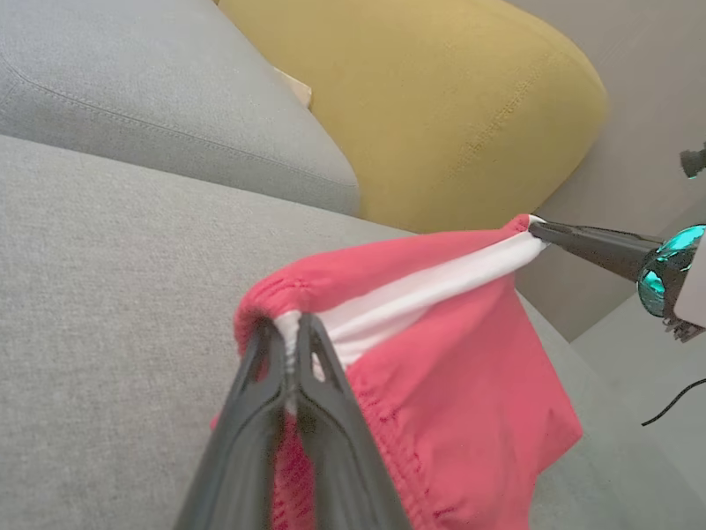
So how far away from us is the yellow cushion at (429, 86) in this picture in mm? about 755 mm
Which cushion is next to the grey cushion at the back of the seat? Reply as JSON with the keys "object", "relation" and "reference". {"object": "yellow cushion", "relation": "next to", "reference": "grey cushion"}
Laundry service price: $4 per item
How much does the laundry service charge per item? $4
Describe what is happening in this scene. Two robot grippers are holding up a piece of pinkish-red fabric with a white band, stretching it between them. Behind it is a grey upholstered surface, like a sofa, with a grey cushion and a yellow cushion on it.
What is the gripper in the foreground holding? A pinkish-red and white cloth
